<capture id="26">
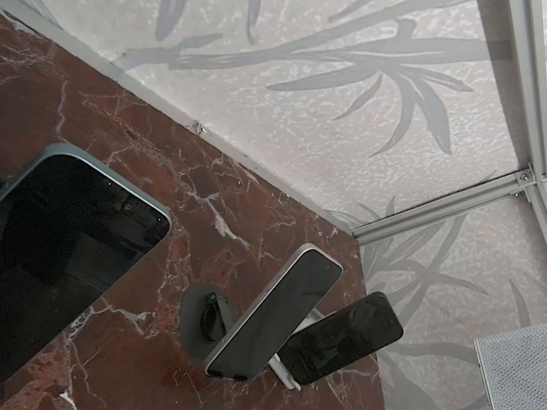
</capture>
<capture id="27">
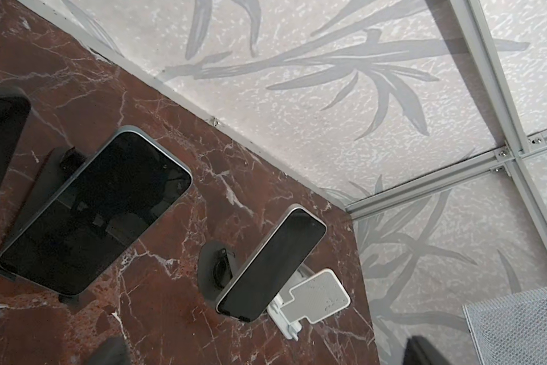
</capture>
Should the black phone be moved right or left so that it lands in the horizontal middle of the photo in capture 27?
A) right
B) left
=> A
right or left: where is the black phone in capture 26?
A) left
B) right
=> B
